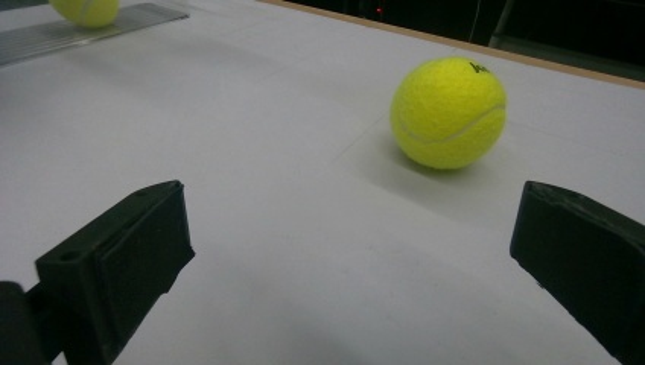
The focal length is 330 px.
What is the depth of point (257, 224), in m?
0.173
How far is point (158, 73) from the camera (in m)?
0.304
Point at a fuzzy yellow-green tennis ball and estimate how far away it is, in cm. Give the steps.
Pixel: (449, 102)
Edges: (391, 113), (504, 113)
Span in the image = 504 − 391 = 113 px
Real span ≈ 6.0 cm
Distance from the camera = focal length × real span / span in the image = 330 × 6.0 / 113 = 17.5 cm
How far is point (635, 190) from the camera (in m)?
0.208
